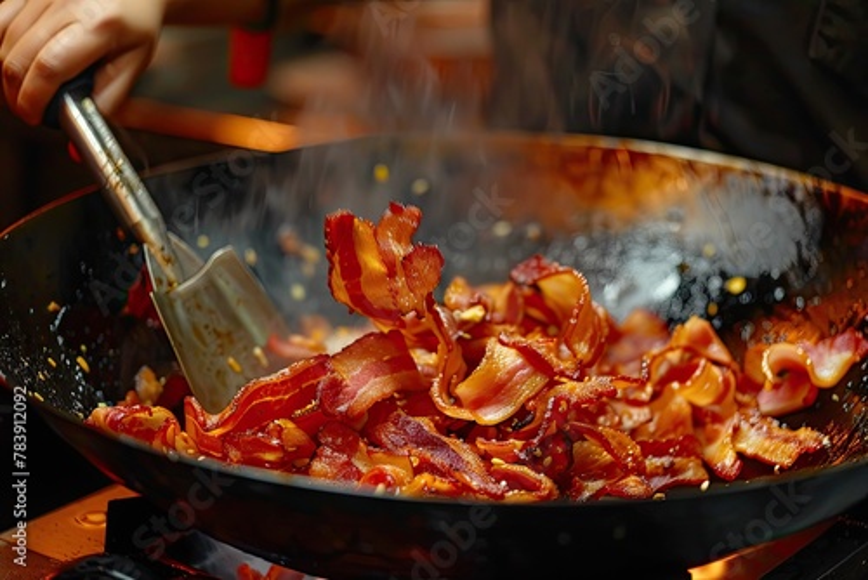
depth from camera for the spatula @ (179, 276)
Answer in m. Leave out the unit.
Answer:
0.760
